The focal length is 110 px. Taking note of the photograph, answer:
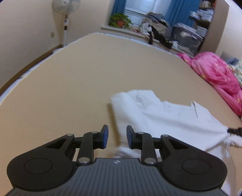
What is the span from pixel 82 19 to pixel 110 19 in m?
0.57

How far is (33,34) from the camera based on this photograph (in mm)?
1037

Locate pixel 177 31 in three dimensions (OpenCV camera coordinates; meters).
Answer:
(1.218, -1.427, 1.759)

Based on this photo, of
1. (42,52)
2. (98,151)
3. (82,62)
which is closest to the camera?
(98,151)

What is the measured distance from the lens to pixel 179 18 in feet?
5.82

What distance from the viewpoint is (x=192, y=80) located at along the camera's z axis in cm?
72.9

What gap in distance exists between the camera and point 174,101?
16.88 inches

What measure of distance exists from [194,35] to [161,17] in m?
0.73

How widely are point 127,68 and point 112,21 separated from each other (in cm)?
189.1

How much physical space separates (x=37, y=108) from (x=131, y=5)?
270.7cm

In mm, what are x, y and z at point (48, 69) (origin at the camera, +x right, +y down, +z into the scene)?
(-290, -130, 393)

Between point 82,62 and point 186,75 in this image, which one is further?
point 186,75

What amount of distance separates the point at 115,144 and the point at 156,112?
156mm

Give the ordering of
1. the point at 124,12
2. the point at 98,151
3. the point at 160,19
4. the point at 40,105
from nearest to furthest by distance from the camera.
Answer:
the point at 98,151
the point at 40,105
the point at 160,19
the point at 124,12

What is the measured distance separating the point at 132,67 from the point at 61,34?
5.933 ft

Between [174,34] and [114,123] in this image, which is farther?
[174,34]

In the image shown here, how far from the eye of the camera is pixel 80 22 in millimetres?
1528

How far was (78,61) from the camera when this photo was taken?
0.49 metres

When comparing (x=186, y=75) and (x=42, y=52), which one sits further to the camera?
(x=42, y=52)

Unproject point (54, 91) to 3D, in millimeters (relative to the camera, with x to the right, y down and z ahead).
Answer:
(-200, -30, 310)

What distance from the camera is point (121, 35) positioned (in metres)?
1.74

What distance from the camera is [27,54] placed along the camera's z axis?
1092 mm

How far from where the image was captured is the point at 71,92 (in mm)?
325
